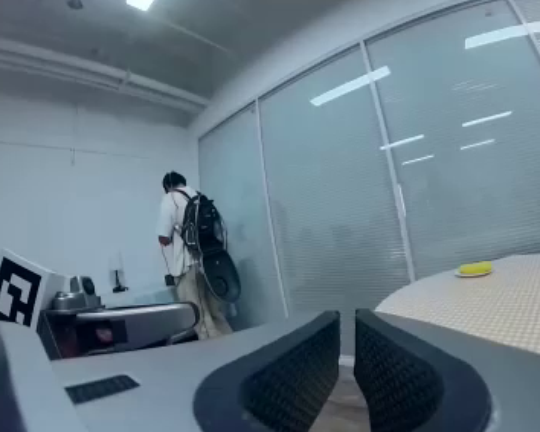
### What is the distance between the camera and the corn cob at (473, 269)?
Looks like 28.6 in.

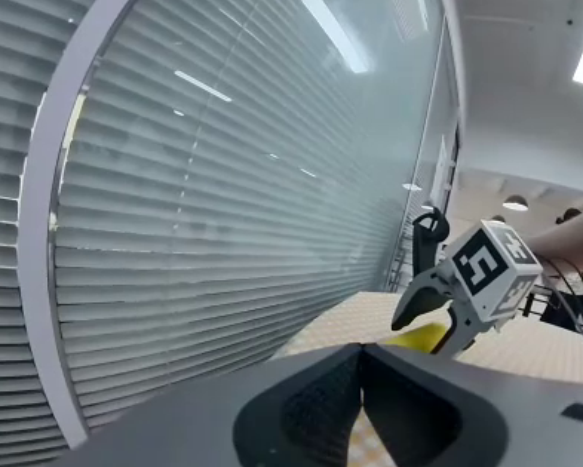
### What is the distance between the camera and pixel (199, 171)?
Looks like 11.8 in.

